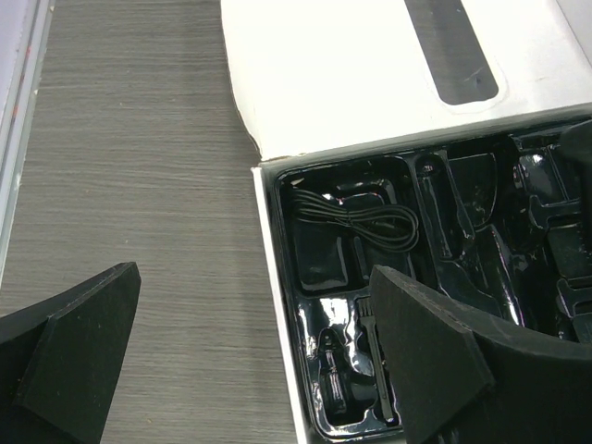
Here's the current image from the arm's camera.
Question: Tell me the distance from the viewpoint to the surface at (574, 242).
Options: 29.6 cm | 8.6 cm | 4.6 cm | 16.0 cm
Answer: 29.6 cm

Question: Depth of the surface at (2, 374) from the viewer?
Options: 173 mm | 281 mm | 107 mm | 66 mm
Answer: 66 mm

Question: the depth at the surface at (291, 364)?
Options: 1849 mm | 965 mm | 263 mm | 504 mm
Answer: 263 mm

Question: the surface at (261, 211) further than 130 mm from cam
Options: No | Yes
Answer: Yes

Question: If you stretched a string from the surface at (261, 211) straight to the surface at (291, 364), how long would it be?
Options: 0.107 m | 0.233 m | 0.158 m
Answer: 0.107 m

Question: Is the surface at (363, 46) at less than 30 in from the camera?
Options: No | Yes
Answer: Yes

